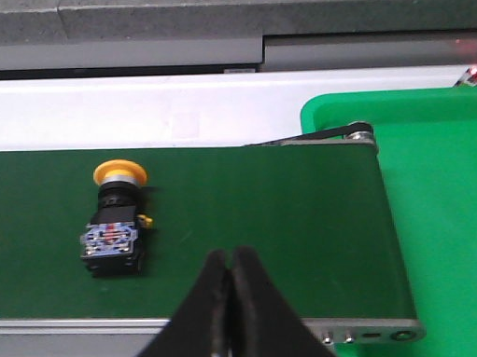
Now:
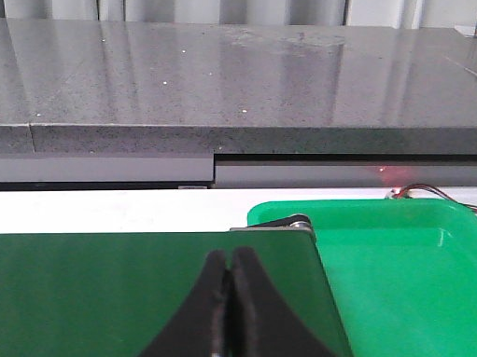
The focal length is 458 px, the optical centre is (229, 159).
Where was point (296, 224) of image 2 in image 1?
[356, 134]
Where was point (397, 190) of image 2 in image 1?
[475, 70]
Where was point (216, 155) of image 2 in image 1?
[265, 36]
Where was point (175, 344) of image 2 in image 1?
on the gripper
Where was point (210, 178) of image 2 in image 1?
[259, 60]
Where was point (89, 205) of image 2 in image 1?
[132, 96]
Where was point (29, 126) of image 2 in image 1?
[57, 10]
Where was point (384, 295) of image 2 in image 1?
[449, 204]
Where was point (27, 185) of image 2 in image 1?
[66, 72]
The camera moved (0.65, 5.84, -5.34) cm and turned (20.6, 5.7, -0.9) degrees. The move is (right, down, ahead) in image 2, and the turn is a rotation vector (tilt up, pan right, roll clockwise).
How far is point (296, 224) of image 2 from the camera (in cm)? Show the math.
Match in image 1: (356, 134)
Lens distortion: small
Without the rotation = (356, 134) rotated by (-20.6, -5.7, 0.9) degrees = (311, 304)
Disparity in y = 304 - 224 = 80 px
Pixels from centre = 304 - 159 = 145 px
Depth = (focal length · move down - pixels from centre · move ahead) / disparity = (458 · 5.84 - 145 · (-5.34)) / 80 = (2674.72 - (-774.3)) / 80 = 3449.02 / 80 = 43.1 cm
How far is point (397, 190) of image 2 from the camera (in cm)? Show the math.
Match in image 1: (475, 70)
Lens distortion: small
Without the rotation = (475, 70) rotated by (-20.6, -5.7, 0.9) degrees = (418, 240)
Disparity in y = 240 - 190 = 50 px
Pixels from centre = 240 - 159 = 81 px
Depth = (focal length · move down - pixels from centre · move ahead) / disparity = (458 · 5.84 - 81 · (-5.34)) / 50 = (2674.72 - (-432.54)) / 50 = 3107.26 / 50 = 62.1 cm
